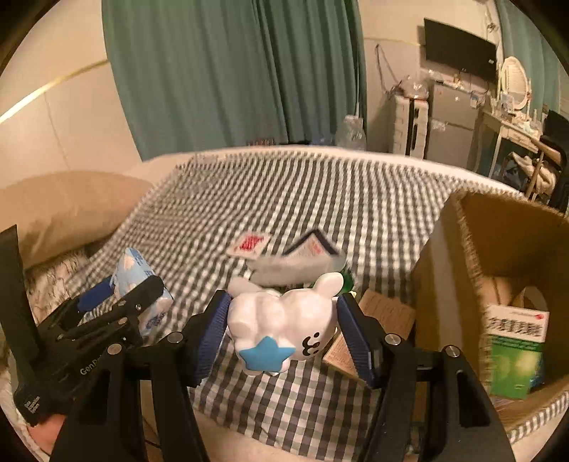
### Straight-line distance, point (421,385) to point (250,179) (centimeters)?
51.3

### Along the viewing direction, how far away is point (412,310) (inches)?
8.4

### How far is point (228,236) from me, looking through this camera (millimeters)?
398

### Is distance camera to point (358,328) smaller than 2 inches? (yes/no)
No.

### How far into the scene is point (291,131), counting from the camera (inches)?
83.0

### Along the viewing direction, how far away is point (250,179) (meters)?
0.518

